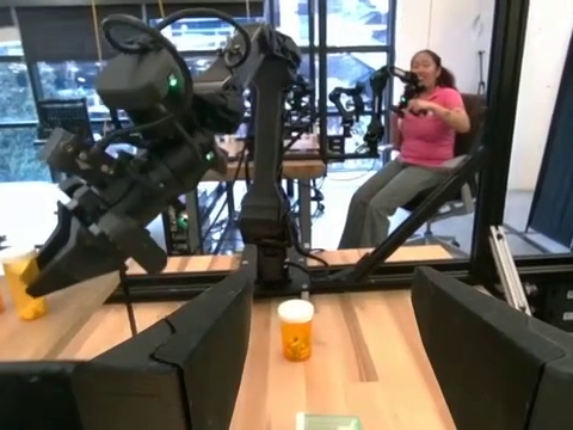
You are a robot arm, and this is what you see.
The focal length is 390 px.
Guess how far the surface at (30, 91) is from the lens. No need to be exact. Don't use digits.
four hundred two centimetres
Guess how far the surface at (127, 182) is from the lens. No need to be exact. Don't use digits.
thirty-four centimetres
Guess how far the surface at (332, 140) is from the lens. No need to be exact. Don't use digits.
two hundred thirty-five centimetres
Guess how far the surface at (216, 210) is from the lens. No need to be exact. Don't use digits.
two hundred eighty-one centimetres
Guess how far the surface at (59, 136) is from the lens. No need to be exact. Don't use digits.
thirty-two centimetres
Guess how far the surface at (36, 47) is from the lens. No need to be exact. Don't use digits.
three hundred ninety-three centimetres
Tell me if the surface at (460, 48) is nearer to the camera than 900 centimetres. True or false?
true
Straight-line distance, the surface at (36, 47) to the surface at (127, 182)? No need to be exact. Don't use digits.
four hundred sixty-two centimetres
